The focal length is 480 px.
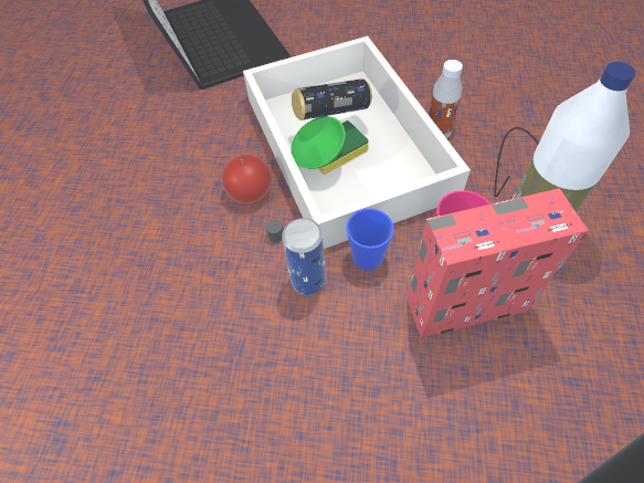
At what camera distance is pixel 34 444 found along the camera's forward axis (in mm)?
636

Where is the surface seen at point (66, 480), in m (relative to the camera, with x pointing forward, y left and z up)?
(0.613, 0.311, -0.289)

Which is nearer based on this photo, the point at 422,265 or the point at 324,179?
the point at 422,265

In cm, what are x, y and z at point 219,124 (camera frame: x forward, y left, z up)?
(92.3, 19.9, 23.0)

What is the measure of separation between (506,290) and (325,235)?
0.270 meters

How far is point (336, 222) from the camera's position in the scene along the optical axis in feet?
2.357

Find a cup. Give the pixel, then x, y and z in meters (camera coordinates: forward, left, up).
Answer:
(369, 233), at (0.744, -0.075, 0.014)

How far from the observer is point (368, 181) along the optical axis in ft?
2.726

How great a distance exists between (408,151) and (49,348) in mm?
651

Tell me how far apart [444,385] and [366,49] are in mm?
639

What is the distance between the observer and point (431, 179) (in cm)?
73.7

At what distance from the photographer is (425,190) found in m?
0.743

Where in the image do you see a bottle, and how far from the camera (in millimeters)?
[581, 138], 553 millimeters

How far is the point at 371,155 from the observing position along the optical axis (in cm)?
86.2

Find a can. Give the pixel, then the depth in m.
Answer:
[305,255], 0.623 m

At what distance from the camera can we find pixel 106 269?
0.765 meters

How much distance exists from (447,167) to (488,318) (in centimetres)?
25.1

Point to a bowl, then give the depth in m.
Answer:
(318, 143), 0.831 m

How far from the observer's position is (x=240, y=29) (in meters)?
1.063
